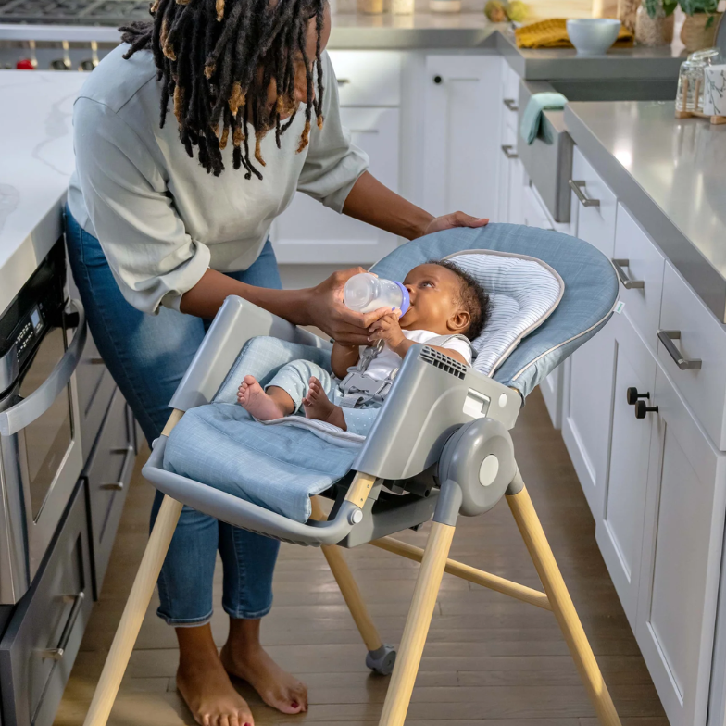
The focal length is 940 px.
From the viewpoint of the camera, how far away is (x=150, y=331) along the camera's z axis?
1.50 m

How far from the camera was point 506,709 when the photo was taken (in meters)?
1.66

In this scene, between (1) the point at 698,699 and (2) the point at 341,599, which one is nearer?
(1) the point at 698,699

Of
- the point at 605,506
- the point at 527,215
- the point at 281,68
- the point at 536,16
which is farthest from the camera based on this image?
the point at 536,16

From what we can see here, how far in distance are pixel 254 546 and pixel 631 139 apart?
40.6 inches

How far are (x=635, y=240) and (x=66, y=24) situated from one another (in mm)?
2299

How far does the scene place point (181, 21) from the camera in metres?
1.22

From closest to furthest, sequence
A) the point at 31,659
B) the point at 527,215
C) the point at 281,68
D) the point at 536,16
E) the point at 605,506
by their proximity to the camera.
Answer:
1. the point at 281,68
2. the point at 31,659
3. the point at 605,506
4. the point at 527,215
5. the point at 536,16

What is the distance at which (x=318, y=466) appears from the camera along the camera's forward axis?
1172 millimetres

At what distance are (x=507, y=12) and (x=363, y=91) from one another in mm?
625

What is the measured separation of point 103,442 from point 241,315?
75 cm

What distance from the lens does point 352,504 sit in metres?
1.10

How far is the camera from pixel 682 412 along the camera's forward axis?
1.36 meters

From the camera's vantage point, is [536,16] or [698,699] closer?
[698,699]

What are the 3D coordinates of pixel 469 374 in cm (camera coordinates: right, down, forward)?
(13, 1, 116)

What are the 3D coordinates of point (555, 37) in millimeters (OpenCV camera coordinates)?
(587, -994, 2863)

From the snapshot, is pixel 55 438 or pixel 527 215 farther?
pixel 527 215

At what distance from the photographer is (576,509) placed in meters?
2.28

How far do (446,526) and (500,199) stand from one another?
8.01 feet

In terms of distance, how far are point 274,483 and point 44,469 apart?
1.85ft

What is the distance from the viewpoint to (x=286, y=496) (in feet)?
3.60

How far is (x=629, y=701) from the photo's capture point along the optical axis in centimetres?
168

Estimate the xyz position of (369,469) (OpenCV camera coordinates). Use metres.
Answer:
(0.01, 0.12, 1.10)
